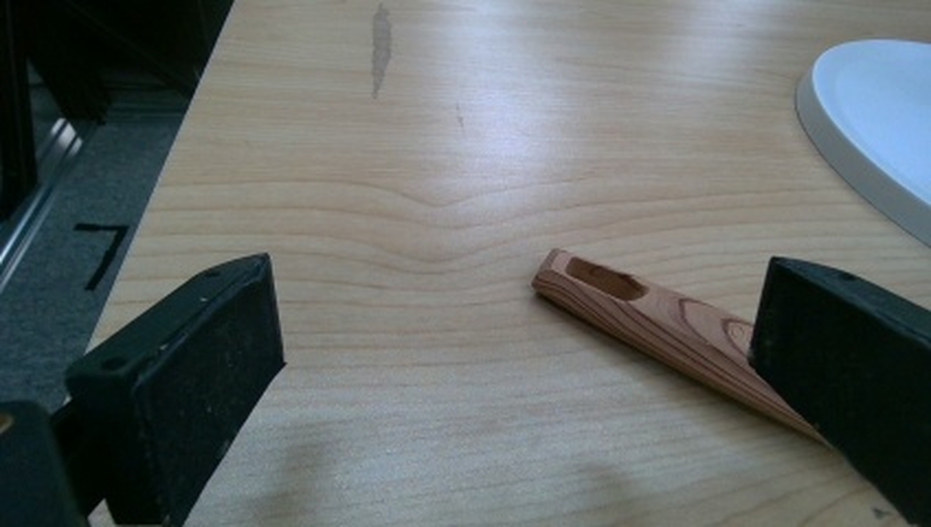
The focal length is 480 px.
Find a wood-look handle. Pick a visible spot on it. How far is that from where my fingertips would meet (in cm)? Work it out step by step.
Where the fingertips would meet: pixel (508, 272), depth ≈ 11.2 cm
Wood-look handle: pixel (677, 328), depth ≈ 12.7 cm
Forward = object depth - fingertip depth = 12.7 - 11.2 = 1.5 cm
Right of the fingertips ≈ 4.6 cm
Down from the fingertips ≈ 1.5 cm
Total distance = √(forward² + right² + down²) = √(1.5² + 4.6² + 1.5²) = 5.1 cm
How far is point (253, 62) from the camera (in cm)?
20.9
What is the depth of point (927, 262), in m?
0.175
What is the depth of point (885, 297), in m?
0.071
